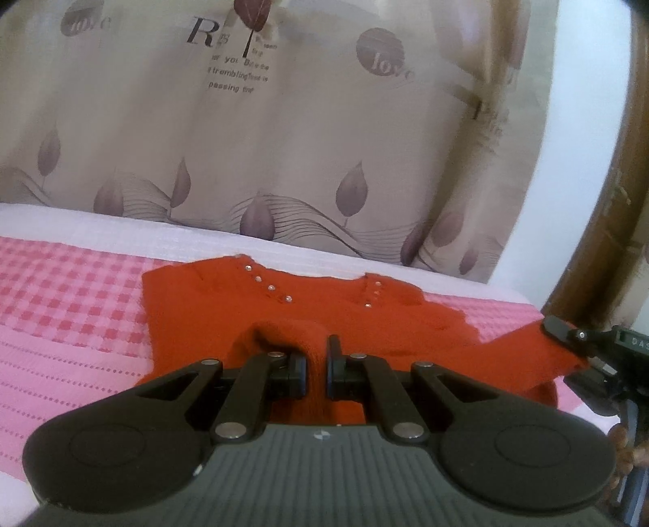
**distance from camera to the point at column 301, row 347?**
about 4.8 inches

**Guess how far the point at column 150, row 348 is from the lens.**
about 9.5 inches

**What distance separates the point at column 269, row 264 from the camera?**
about 17.3 inches

